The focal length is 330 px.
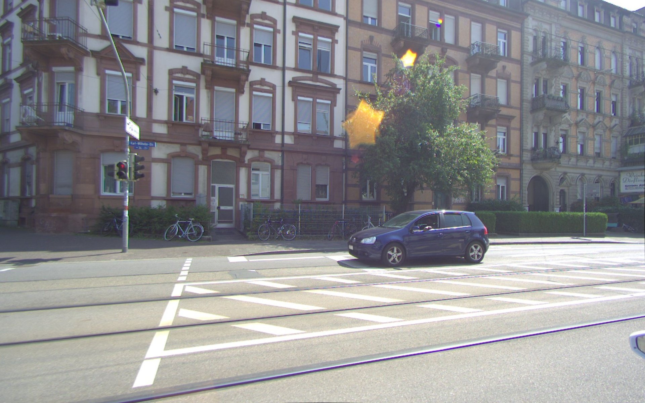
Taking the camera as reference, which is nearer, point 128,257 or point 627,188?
point 128,257

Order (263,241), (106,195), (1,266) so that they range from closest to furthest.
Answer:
(1,266)
(263,241)
(106,195)

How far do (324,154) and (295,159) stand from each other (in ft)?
6.12

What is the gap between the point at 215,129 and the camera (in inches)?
705

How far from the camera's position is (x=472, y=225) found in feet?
31.3

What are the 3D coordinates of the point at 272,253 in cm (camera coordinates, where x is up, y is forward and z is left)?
(-158, 1110, 174)

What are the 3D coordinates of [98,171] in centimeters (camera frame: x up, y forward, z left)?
(152, 1587, 1084)

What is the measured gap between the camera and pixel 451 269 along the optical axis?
318 inches

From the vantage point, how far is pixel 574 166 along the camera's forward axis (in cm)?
2802

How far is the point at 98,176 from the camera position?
15821 mm

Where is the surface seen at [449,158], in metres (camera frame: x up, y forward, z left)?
(1.98, 14.91, -5.64)

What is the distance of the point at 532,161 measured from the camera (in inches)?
1011

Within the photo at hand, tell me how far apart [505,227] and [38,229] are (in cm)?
2403

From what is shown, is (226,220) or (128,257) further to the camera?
(226,220)

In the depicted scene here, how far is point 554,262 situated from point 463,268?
3.32m

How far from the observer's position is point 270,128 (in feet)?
61.6

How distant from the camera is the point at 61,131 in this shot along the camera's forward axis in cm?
1446

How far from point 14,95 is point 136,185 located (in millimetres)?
10809

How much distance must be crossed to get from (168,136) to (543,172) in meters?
27.2

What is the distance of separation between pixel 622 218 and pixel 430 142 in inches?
787

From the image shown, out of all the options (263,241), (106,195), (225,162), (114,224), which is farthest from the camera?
(225,162)

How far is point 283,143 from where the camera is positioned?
61.8 ft

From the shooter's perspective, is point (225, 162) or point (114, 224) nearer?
point (114, 224)
